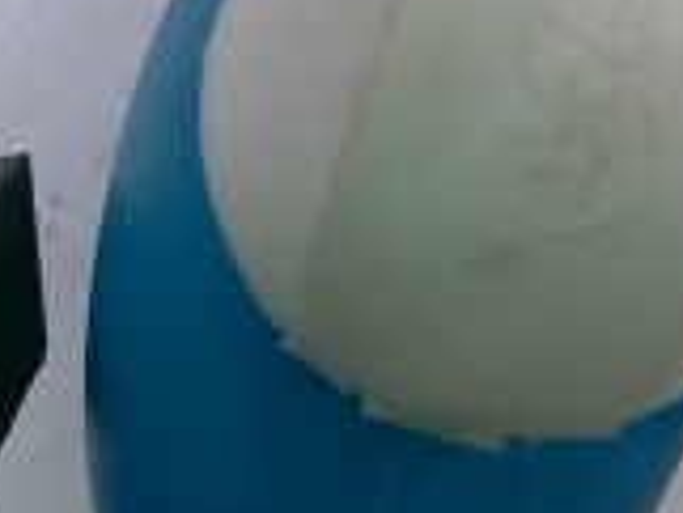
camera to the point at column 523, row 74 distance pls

Approximately 6.0 cm.

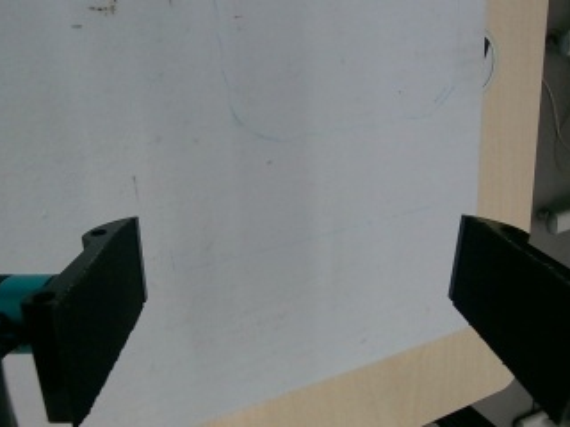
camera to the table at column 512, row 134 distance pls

Approximately 36.0 cm.

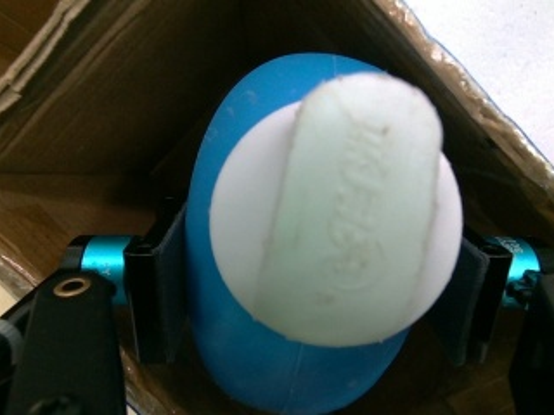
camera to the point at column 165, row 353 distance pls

Approximately 8.3 cm.

